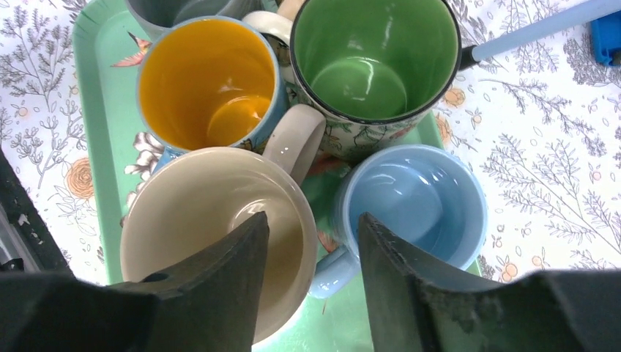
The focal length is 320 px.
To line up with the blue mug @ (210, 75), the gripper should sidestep left.
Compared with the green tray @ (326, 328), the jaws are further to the left in the image.
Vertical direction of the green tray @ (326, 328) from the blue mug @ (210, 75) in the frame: down
